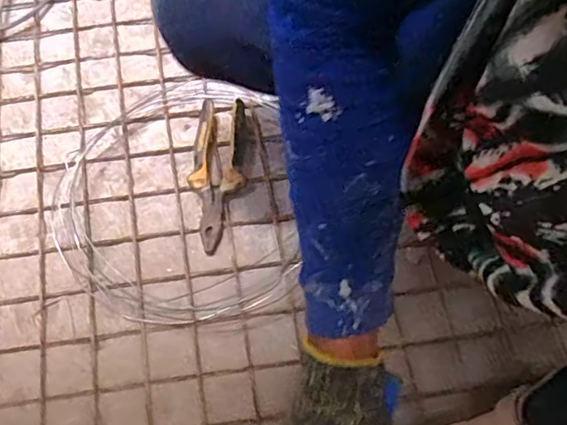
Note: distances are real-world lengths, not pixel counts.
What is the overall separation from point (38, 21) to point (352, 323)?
2.117 ft

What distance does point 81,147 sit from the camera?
2.160ft

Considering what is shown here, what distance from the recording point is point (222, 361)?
0.582m

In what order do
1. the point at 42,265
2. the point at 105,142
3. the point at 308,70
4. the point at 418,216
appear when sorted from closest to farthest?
the point at 308,70 → the point at 418,216 → the point at 42,265 → the point at 105,142

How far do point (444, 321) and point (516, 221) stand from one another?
35.7cm

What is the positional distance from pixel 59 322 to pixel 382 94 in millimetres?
439

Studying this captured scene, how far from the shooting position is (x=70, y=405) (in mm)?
548

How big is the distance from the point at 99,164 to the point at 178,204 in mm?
115

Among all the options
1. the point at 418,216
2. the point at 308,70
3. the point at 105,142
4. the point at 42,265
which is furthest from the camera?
the point at 105,142

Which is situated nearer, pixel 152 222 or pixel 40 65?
pixel 152 222

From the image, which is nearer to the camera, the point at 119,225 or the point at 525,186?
the point at 525,186

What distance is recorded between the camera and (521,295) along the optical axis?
31.2 cm

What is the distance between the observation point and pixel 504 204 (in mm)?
299

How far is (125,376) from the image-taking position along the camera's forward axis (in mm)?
565

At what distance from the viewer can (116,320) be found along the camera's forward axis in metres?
0.587

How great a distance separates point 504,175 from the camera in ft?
0.982

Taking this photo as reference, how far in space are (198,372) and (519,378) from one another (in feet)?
1.091

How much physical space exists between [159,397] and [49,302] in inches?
6.53

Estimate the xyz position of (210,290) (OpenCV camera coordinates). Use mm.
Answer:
(-84, 89, 612)

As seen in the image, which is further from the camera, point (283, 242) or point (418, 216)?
point (283, 242)

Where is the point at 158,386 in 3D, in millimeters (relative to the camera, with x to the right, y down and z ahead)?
(-133, 184, 564)

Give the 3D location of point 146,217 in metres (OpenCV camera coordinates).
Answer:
(-0.165, 0.007, 0.638)

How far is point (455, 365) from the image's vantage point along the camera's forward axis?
606 millimetres
